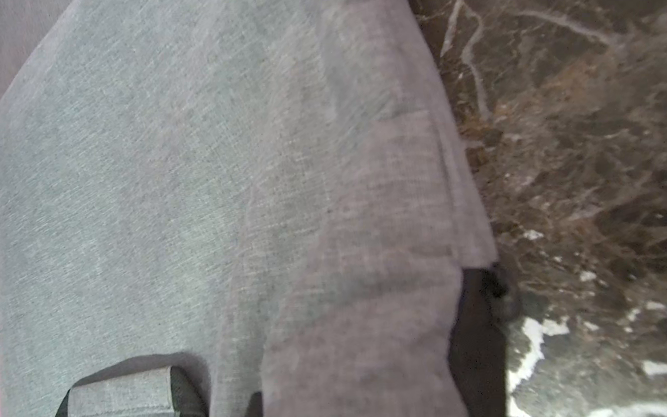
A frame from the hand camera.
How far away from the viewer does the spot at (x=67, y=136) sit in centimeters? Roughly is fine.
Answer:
19
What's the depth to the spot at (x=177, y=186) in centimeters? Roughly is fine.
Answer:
15
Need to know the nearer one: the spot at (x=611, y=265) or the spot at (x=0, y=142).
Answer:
spot at (x=611, y=265)
